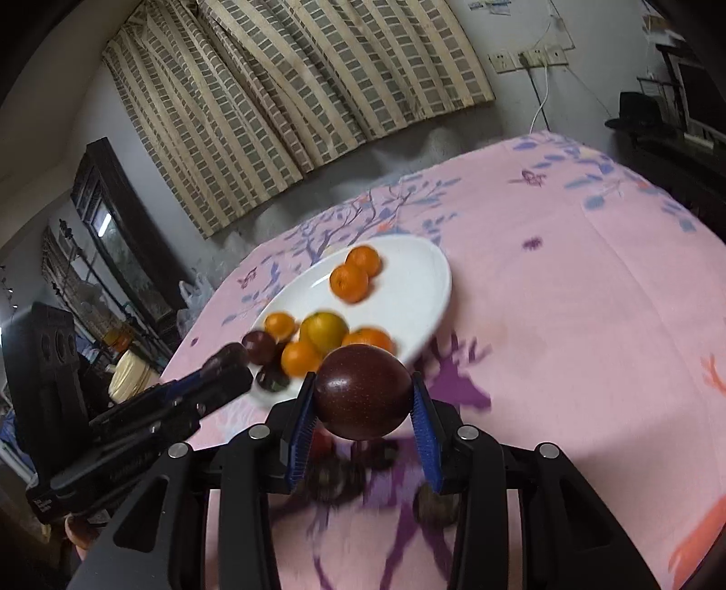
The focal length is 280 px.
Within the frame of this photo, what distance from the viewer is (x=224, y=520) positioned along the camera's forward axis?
0.042 m

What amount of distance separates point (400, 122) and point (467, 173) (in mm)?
499

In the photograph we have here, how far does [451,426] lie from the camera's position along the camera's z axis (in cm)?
8.5

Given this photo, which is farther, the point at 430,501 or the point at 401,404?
the point at 430,501

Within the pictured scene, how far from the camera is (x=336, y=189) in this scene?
1088 mm

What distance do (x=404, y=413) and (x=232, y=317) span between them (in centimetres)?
48.1

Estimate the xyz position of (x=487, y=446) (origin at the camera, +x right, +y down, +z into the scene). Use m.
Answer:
(0.037, 0.041, 0.070)

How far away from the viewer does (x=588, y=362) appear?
0.143 meters

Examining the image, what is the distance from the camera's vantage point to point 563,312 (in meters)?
0.180

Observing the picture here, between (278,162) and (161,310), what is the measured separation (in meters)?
1.293

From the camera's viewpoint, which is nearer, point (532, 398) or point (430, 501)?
point (430, 501)

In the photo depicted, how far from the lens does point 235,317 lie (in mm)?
487

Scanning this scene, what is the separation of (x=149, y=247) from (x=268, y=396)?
1593 millimetres

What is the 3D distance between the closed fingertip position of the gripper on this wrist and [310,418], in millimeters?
37

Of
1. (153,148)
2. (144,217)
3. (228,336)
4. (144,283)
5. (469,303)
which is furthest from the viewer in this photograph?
(144,283)

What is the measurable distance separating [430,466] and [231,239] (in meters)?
1.496

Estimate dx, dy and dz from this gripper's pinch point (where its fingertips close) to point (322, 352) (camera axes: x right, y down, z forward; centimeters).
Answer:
(-3.9, 0.3, 12.2)

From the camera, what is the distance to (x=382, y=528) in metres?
0.137

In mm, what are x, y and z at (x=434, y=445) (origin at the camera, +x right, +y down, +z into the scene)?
(21, 41, 76)

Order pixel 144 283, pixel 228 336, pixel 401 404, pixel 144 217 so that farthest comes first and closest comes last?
1. pixel 144 283
2. pixel 144 217
3. pixel 228 336
4. pixel 401 404

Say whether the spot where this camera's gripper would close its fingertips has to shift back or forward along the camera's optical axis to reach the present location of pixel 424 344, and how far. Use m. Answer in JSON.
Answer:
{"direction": "forward", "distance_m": 0.067}

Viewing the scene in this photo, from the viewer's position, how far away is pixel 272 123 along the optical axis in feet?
2.659

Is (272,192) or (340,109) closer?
(340,109)

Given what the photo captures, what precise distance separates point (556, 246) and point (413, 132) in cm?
89.0

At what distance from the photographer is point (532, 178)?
13.81 inches

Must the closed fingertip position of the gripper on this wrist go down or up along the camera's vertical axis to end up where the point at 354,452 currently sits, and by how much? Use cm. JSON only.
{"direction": "down", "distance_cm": 5.9}

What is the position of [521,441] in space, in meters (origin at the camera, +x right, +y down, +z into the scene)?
(0.096, 0.081, 0.138)
